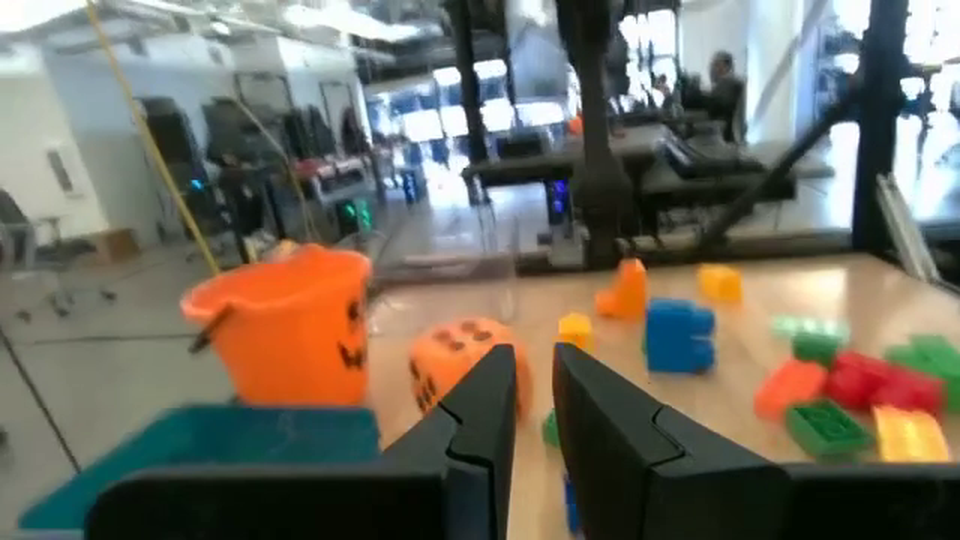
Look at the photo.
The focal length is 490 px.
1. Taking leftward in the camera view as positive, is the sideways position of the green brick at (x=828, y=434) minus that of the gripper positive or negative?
negative
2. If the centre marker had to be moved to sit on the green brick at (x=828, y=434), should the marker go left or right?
right
